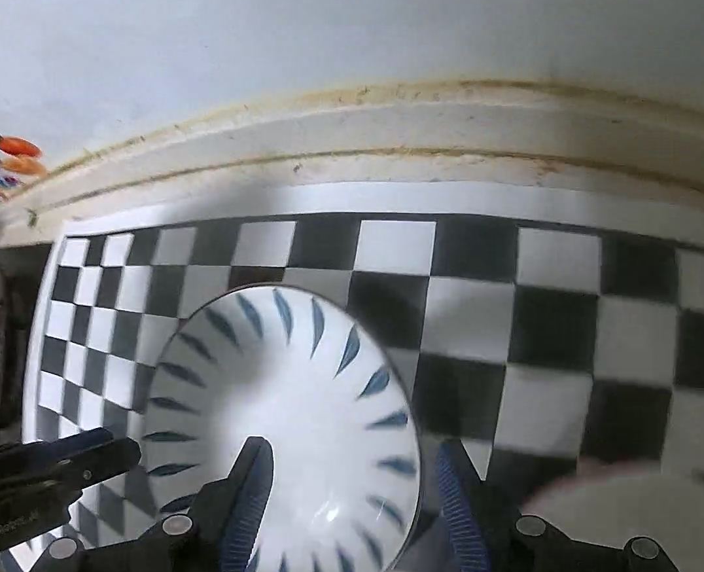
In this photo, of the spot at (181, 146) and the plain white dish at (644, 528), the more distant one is the spot at (181, 146).
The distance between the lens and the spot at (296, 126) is 8.5 inches.
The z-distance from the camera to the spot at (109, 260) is 12.6 inches.
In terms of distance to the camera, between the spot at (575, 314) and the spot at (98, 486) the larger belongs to the spot at (98, 486).
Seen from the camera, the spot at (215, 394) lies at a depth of 9.0 inches.
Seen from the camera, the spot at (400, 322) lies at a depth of 7.7 inches.
